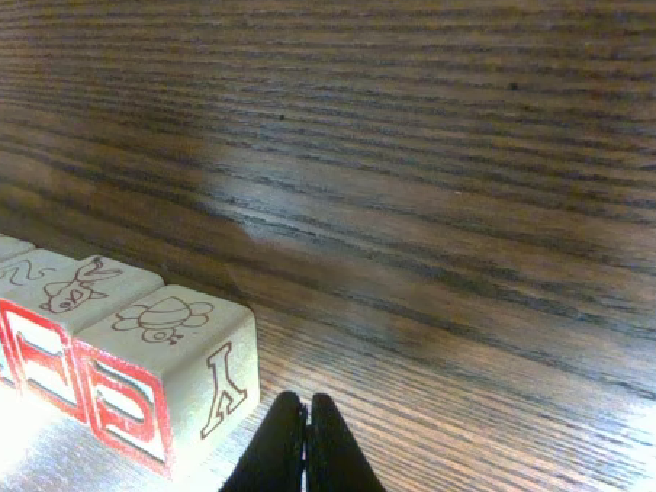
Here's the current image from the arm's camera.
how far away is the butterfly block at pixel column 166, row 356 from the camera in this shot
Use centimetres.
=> 9.8 centimetres
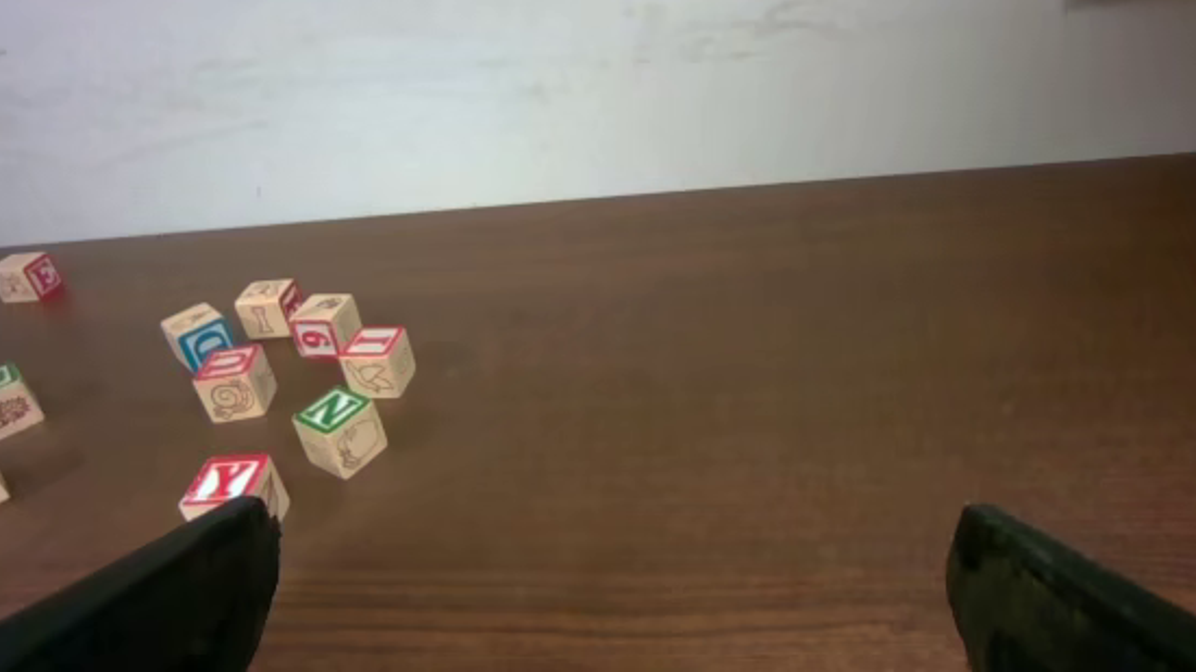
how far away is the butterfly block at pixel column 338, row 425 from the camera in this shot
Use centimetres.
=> 34.3 centimetres
